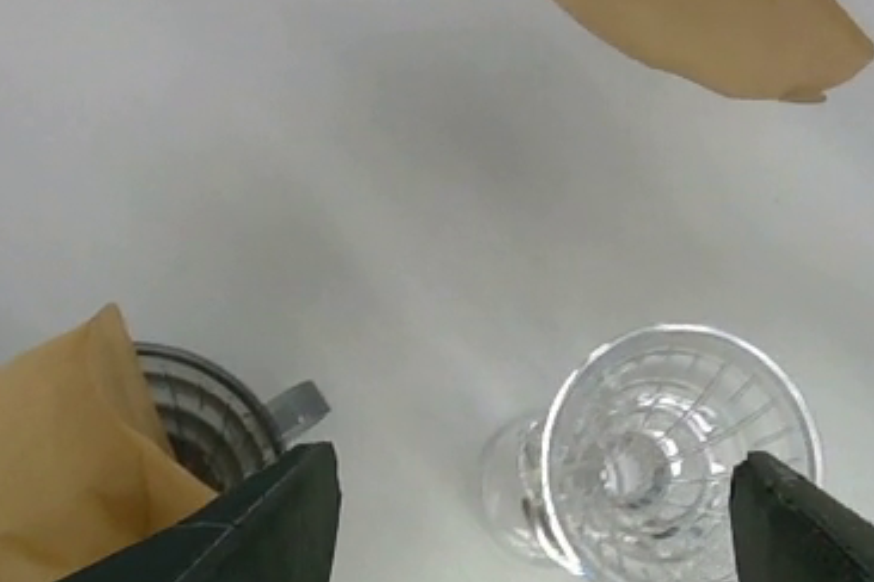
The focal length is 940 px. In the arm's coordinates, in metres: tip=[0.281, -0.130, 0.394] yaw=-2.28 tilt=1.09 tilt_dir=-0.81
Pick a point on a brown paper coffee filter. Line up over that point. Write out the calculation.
Brown paper coffee filter: at (41, 473)
Where the gripper would land: (411, 536)
Error right in the image ~ -0.131 m
Error up in the image ~ 0.015 m
Image right, in the arm's axes = (cos(yaw), sin(yaw)) = (cos(-2.28), sin(-2.28)) = (-0.651, -0.759)
Image up, in the arm's axes = (-sin(yaw), cos(yaw)) = (0.759, -0.651)
Move = error right * image right + error up * image up = -0.131 * (-0.651, -0.759) + 0.015 * (0.759, -0.651) = (0.097, 0.090) m
Target = tip + move = (0.281, -0.130) + (0.097, 0.090) = (0.378, -0.040) m
Distance to move = sqrt(0.097**2 + 0.090**2) = 0.132 m
Lined up before moving (within 0.02 m)? 0.132 >= 0.02, so no
